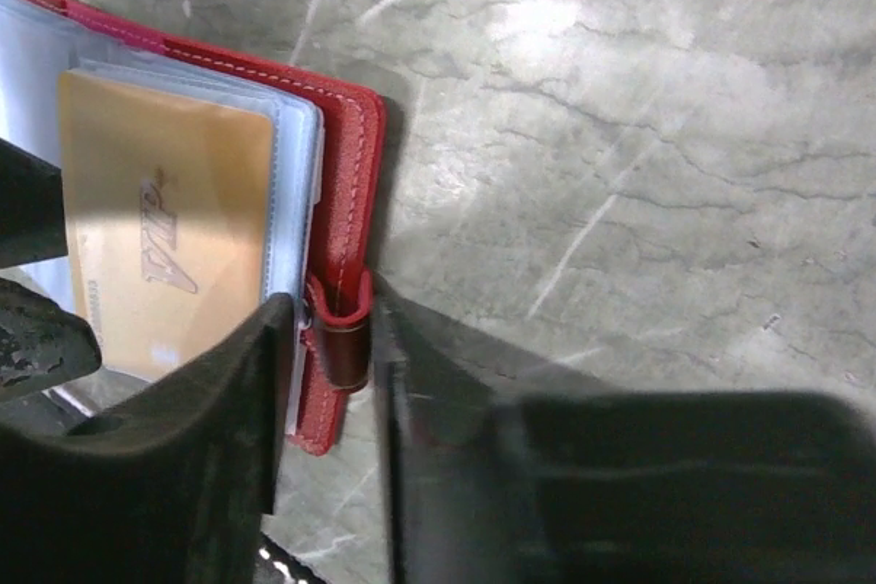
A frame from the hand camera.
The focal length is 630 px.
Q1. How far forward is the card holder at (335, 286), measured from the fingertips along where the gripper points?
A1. 0.6cm.

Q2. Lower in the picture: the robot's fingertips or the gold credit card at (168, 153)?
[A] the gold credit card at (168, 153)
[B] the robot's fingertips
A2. B

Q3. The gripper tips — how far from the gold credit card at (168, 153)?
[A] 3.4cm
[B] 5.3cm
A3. B

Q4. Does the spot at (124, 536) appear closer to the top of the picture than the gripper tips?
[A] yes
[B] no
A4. B

